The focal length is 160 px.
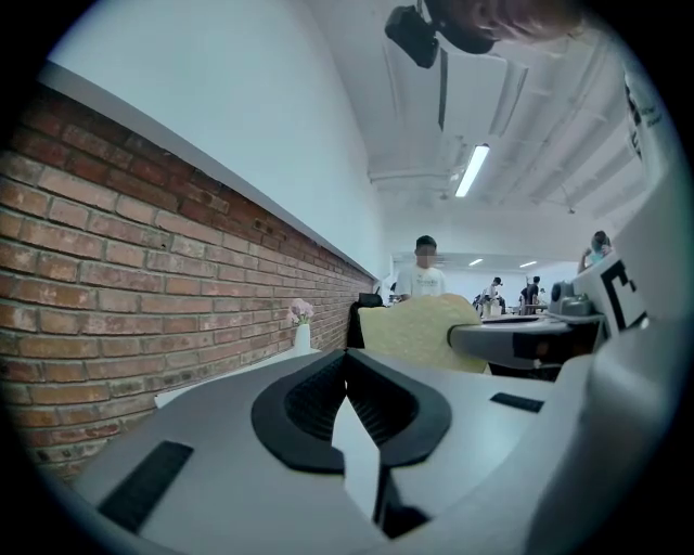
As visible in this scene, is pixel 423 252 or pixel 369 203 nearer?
pixel 423 252

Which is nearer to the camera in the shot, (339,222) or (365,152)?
(339,222)

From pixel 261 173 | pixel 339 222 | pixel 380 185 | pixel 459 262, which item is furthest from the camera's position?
pixel 459 262

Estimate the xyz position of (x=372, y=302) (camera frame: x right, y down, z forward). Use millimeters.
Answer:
(312, 360, 1986)

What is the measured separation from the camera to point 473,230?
3.10 m

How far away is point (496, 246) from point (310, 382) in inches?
179.74

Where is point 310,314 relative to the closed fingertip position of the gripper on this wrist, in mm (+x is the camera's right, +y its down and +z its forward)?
(-180, 140, 635)

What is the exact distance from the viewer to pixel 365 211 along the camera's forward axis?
1953 mm

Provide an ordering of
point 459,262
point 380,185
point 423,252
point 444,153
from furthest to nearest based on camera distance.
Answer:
point 459,262, point 380,185, point 444,153, point 423,252

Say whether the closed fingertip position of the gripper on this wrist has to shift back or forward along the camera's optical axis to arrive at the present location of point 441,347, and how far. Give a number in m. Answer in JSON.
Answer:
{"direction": "forward", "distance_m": 0.038}

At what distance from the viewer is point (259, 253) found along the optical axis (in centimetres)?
64.9

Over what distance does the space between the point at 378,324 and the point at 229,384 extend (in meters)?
0.15

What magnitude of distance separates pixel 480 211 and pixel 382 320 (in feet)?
14.49

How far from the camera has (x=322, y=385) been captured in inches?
3.15

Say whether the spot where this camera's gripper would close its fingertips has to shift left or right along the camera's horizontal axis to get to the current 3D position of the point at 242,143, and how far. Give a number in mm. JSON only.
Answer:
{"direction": "left", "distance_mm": 324}

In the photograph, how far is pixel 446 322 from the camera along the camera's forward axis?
0.15 meters

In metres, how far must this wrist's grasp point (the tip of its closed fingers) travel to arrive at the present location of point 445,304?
0.11

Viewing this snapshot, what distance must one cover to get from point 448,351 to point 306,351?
67.8 centimetres

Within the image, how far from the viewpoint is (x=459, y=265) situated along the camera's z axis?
14.079ft

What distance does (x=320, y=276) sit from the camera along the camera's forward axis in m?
1.19

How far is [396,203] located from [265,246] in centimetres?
341.9

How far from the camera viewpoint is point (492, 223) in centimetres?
295.8

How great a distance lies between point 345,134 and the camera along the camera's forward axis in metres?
1.16

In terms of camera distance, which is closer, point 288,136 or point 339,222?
point 288,136

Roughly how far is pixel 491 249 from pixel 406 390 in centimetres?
446.3

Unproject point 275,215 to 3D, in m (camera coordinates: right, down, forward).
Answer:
(-0.311, -0.258, 0.657)

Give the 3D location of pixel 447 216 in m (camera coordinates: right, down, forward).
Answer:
(2.245, -1.301, 3.221)
